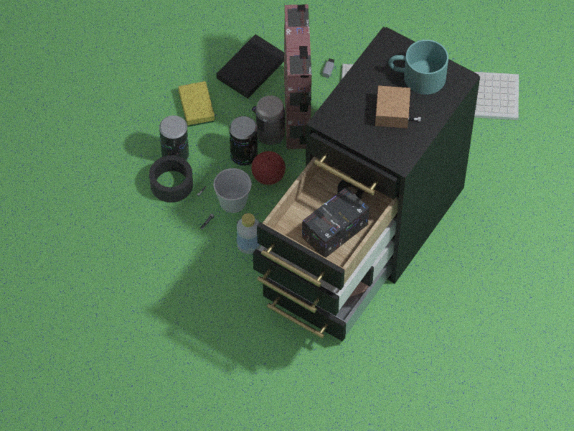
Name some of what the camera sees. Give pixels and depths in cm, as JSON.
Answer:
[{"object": "sponge", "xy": [196, 103], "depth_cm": 480.2}]

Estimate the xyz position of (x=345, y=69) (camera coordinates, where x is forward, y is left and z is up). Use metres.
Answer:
(4.876, -0.144, 0.359)

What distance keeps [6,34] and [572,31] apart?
4.644 ft

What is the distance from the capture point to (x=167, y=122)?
4.660 meters

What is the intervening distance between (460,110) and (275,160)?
1.779ft

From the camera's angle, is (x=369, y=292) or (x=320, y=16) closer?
(x=369, y=292)

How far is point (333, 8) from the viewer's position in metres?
4.993

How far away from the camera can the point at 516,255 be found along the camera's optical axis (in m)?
4.614

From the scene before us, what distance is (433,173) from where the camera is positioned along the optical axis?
4.384 m

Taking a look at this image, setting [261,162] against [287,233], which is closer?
[287,233]

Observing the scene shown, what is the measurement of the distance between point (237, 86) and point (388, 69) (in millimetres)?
606

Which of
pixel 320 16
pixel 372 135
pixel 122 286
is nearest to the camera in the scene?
pixel 372 135

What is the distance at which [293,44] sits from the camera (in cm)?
455.6

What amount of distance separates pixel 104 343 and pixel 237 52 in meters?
0.852

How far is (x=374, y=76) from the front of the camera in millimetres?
4327

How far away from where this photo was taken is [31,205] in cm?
468.1

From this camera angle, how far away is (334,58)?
4910mm

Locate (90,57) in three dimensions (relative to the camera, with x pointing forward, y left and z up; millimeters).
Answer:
(4909, 486, 390)
